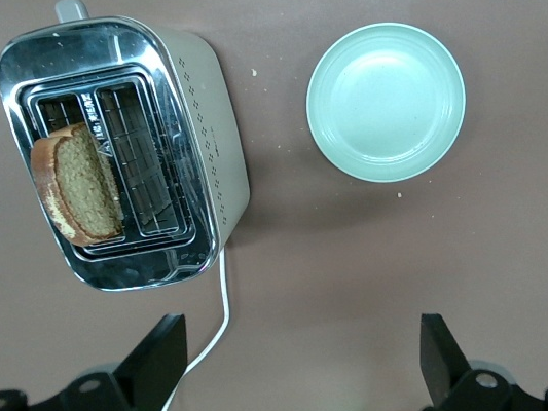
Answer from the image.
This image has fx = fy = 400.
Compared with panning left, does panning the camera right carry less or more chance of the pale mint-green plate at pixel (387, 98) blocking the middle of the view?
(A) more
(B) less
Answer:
A
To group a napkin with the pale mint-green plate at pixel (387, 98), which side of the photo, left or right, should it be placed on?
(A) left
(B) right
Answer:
B
